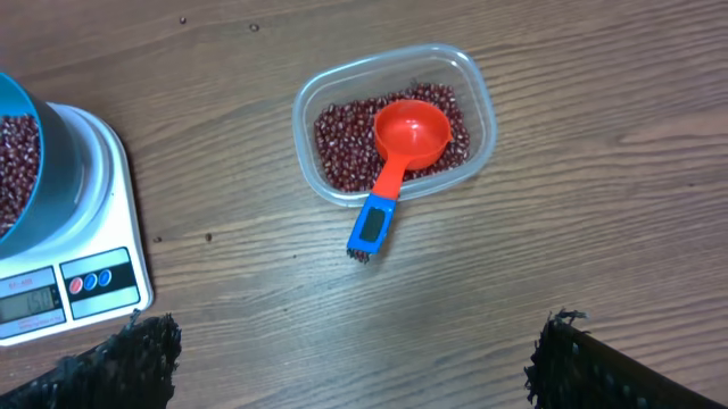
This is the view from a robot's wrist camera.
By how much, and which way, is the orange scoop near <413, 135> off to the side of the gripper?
It's 5cm right.
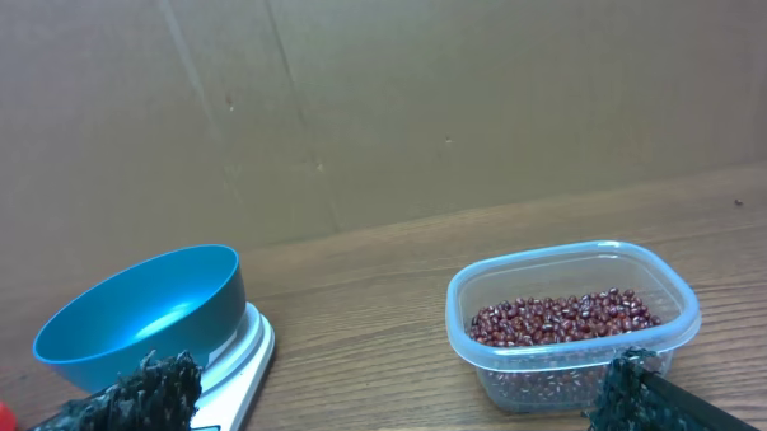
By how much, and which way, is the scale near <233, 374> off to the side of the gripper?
It's 15cm left.
